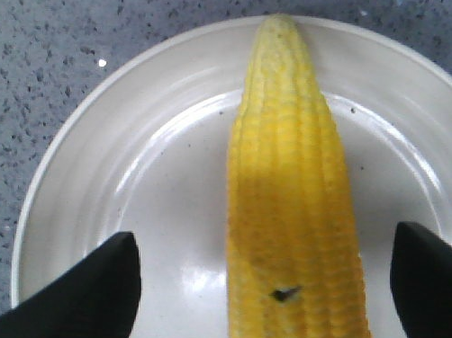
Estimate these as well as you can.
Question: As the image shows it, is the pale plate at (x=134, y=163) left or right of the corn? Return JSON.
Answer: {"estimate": "left"}

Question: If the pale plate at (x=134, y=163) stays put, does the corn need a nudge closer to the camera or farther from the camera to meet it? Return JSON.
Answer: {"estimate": "farther"}

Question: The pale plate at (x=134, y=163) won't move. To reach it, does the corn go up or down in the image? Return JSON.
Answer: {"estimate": "up"}

